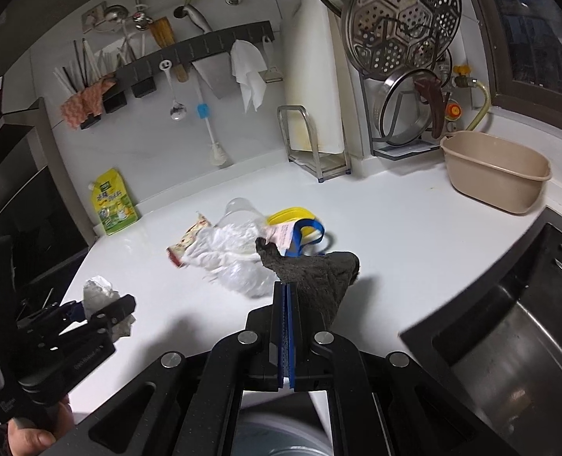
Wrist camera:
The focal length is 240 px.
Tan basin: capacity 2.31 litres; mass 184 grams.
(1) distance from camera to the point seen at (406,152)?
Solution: That's 0.422 metres.
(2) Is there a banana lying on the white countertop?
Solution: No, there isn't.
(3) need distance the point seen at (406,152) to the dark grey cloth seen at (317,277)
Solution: The distance is about 0.392 metres.
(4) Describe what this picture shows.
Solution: A black gripper holds a dark grey cloth over a white kitchen counter with crumpled plastic and packaging on it, near a sink, a tan basin and utensils hanging on the wall, while another gripper at the left holds something white and crumpled.
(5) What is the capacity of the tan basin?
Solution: 2.31 litres
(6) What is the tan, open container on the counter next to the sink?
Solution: A plastic basin
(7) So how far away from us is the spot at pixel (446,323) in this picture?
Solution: Roughly 0.179 metres.
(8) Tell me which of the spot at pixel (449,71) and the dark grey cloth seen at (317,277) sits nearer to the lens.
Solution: The nearer one is the dark grey cloth seen at (317,277).
